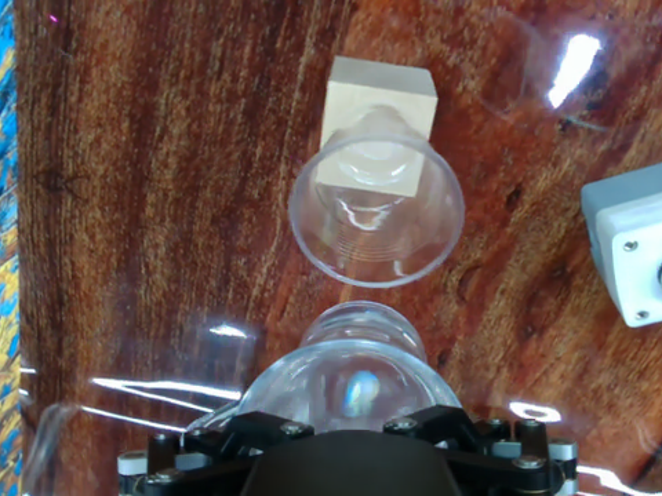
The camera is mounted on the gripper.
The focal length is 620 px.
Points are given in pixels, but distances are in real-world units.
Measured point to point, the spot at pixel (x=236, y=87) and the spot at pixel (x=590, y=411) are 38.7 centimetres apart.
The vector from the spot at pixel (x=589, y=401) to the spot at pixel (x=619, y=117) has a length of 24.5 centimetres.
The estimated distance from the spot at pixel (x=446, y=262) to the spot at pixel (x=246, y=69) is 19.5 centimetres.
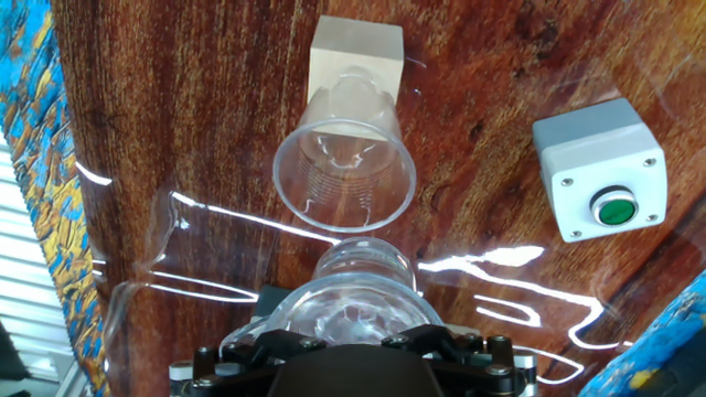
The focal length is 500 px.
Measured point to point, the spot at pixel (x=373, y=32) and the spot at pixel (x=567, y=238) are 21.3 centimetres apart.
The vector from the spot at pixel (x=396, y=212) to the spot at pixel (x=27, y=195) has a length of 41.1 centimetres.
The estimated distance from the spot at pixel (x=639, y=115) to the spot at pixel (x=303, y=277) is 35.1 centimetres.
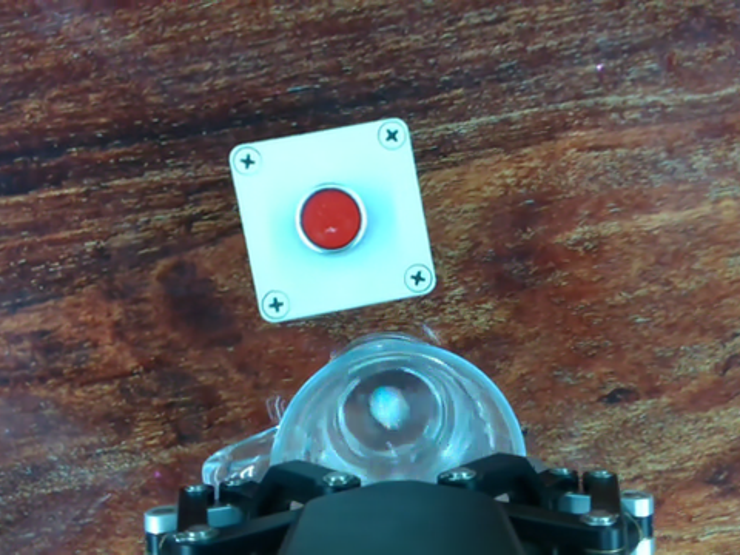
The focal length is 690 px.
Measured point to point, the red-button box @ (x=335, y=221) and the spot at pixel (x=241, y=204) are 4.2 centimetres apart.
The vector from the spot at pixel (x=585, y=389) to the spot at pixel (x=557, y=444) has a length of 3.4 centimetres.
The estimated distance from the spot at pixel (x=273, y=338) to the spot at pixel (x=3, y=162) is 16.6 centimetres.
